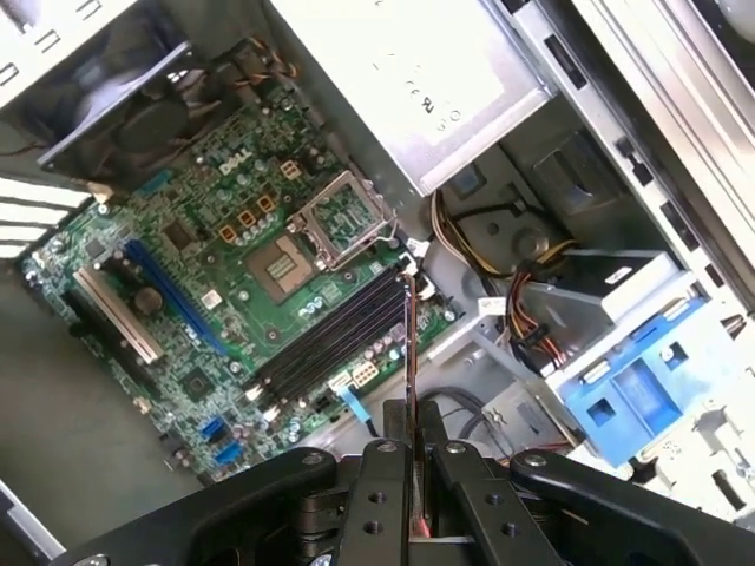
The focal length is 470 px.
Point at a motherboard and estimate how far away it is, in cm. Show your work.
Pixel: (234, 289)
Opposite edges: (124, 389), (376, 193)
Size in pixels = sqrt((376 - 124)**2 + (389 - 193)**2) = 319 px
Physical size ~ 24.9 cm
Depth = focal length * physical size / size in pixels = 470 * 24.9 / 319 = 36.7 cm
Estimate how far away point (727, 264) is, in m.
0.21
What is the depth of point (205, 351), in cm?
36.3
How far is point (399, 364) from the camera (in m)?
0.37
